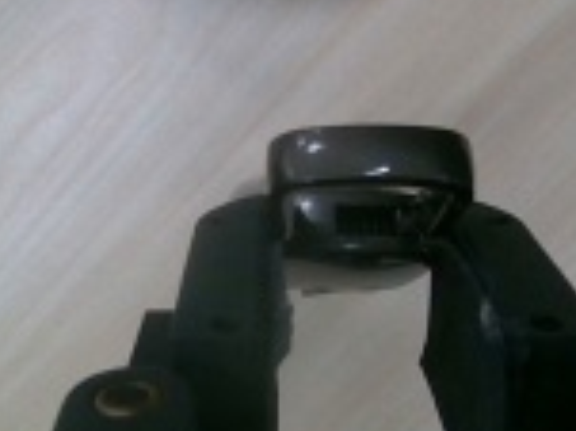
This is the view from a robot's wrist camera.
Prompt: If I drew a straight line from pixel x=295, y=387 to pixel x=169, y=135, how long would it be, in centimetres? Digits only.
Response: 9.3

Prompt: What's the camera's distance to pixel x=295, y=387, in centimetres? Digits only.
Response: 27.8

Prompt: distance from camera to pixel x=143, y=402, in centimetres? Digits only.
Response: 7.3

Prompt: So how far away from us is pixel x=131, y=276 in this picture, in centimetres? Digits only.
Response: 27.1

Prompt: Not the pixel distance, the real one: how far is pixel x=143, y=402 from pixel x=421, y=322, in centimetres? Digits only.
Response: 21.0

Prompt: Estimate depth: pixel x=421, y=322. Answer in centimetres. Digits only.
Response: 27.5

